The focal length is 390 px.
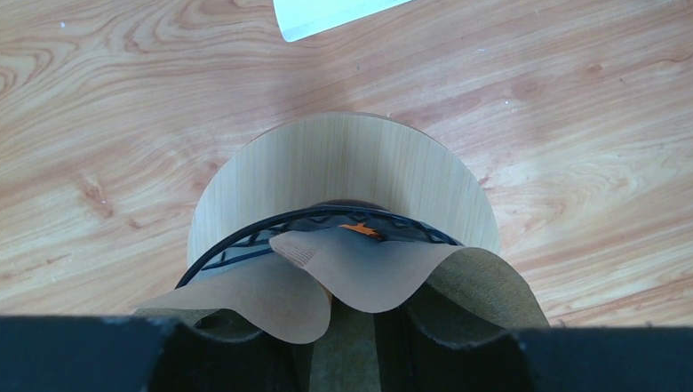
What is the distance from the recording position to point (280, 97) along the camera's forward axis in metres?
0.264

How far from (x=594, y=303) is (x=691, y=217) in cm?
9.9

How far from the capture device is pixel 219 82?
10.23 inches

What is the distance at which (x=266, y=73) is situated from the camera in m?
0.259

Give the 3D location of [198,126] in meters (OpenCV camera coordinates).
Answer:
(-0.103, -0.048, 0.268)

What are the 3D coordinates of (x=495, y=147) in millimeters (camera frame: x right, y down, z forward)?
(108, -35, 277)

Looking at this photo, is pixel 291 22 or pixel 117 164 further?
pixel 117 164

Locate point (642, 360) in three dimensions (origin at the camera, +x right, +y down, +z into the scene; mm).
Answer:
(25, 14, 32)

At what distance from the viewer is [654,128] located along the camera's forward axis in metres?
0.276

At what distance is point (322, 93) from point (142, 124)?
0.126 metres

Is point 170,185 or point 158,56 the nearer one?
point 158,56

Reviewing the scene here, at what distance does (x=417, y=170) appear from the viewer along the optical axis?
0.135m

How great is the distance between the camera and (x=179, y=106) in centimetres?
26.4

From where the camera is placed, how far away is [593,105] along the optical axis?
27.0cm

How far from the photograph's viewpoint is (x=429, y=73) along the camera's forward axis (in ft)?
0.858

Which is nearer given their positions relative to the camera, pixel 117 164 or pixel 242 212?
pixel 242 212

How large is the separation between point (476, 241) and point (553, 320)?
23.9cm

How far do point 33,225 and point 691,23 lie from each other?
488 mm

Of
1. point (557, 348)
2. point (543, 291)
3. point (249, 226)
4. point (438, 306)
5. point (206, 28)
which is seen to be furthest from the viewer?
point (543, 291)

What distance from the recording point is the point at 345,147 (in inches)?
5.21

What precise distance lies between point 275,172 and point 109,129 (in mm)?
198

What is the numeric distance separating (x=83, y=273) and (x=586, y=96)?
39.9 centimetres

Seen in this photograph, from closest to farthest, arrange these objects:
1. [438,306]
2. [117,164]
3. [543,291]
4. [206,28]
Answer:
1. [438,306]
2. [206,28]
3. [117,164]
4. [543,291]
